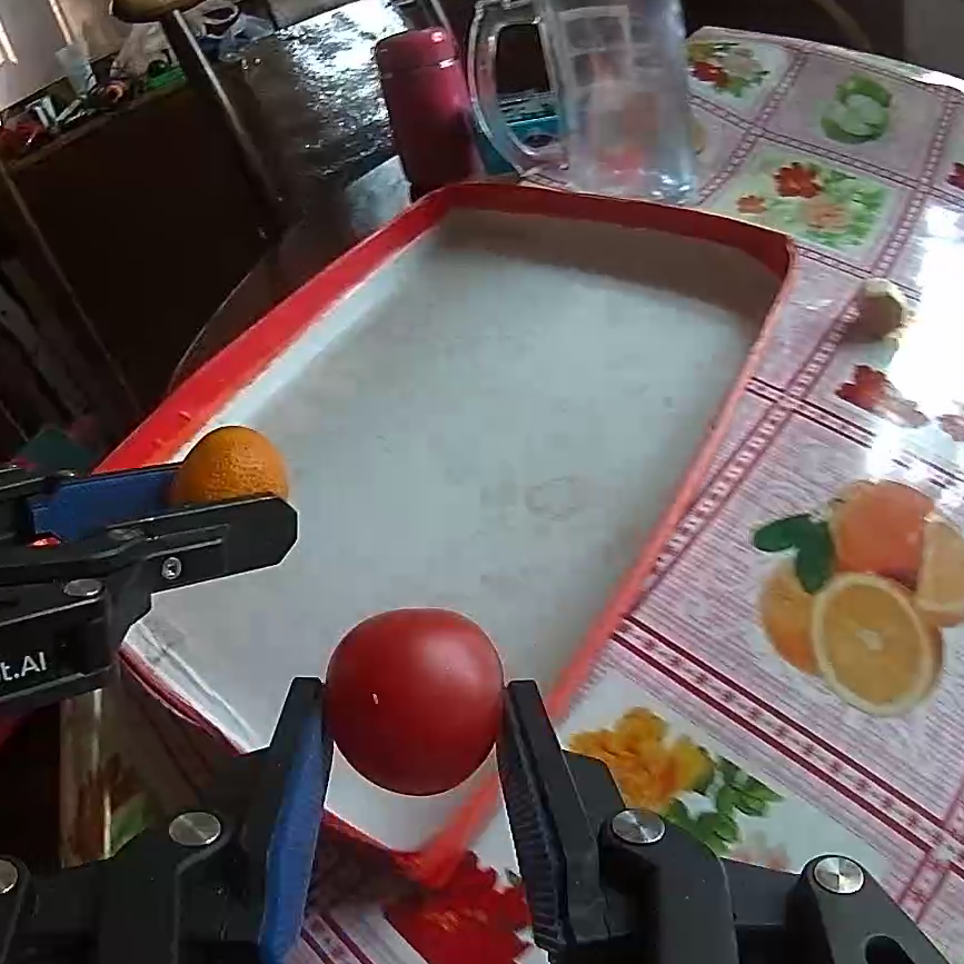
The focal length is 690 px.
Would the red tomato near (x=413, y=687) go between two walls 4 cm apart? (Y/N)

Y

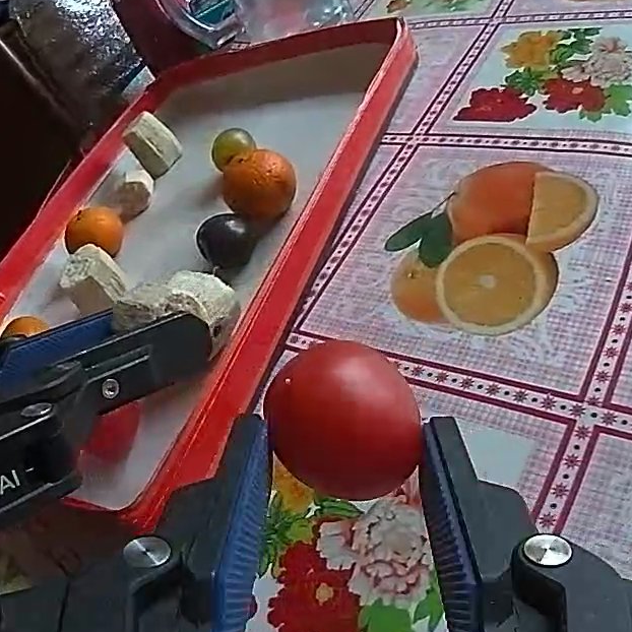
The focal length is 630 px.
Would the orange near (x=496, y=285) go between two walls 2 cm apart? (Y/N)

N

